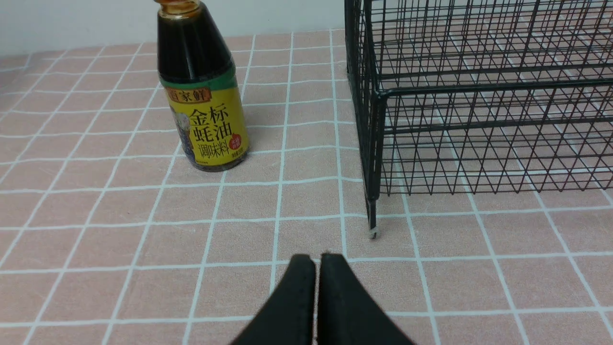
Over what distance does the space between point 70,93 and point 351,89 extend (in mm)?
327

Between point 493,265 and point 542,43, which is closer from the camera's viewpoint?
point 493,265

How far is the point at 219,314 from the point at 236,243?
0.198ft

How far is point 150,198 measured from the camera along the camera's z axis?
0.376 meters

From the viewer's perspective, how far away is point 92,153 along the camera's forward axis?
1.394 feet

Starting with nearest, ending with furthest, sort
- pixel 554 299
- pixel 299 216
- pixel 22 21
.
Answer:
pixel 554 299 → pixel 299 216 → pixel 22 21

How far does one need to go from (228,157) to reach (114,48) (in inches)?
12.39

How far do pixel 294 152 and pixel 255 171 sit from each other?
0.144 feet

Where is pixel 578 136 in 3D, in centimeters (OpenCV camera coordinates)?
(25.1, -3.8, 40.4)

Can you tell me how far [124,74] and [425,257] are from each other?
42.3 cm

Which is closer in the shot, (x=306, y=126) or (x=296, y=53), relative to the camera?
(x=306, y=126)

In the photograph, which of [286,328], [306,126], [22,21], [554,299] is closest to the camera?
[286,328]

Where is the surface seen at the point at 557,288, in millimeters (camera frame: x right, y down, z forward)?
(167, 74, 293)

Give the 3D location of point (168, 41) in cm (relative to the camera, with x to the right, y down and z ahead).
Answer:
(-10.3, -10.0, 31.8)

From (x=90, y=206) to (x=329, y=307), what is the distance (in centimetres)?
33.8

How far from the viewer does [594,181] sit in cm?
36.4

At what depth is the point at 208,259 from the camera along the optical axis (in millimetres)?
324

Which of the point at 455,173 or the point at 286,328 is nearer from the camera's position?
the point at 286,328

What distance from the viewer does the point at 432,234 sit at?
1.087 ft

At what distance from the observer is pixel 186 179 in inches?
15.42

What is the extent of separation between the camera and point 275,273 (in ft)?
1.025

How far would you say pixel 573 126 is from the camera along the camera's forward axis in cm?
41.4

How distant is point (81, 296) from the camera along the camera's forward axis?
1.000ft
